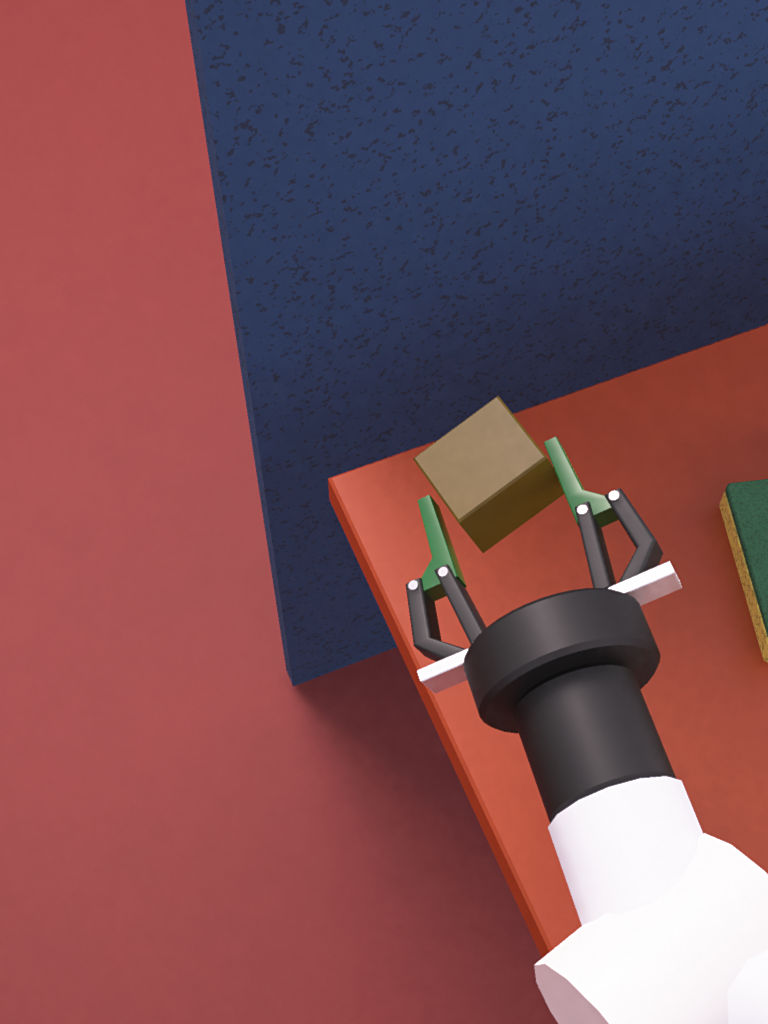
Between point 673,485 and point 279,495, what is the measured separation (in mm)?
373

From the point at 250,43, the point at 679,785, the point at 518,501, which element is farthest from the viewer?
the point at 250,43

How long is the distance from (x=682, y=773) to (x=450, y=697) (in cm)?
13.5

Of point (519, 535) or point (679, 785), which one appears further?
point (519, 535)

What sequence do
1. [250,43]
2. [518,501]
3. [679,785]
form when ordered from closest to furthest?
[679,785], [518,501], [250,43]

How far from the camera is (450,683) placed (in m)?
0.619

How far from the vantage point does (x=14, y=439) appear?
161.2cm

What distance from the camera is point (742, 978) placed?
19.41 inches

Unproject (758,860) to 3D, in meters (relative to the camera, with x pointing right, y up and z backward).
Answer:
(0.201, -0.187, -0.750)

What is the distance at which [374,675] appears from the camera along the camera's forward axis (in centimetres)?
146.0

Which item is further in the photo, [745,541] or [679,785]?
[745,541]

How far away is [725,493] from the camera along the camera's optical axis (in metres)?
0.847

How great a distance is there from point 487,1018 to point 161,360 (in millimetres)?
834

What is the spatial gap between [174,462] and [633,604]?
1.071 metres

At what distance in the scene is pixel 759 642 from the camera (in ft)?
2.662

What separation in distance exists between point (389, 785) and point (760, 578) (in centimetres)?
67.0

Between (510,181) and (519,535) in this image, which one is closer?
(519,535)

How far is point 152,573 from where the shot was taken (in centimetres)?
152.2

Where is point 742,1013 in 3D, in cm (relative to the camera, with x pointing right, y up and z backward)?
(12.6, -17.6, -48.9)

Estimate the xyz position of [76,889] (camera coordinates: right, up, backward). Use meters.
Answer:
(-0.296, -0.364, -1.347)

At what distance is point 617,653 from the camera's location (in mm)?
571

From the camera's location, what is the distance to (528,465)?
0.623 metres

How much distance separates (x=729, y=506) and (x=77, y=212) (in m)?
1.184
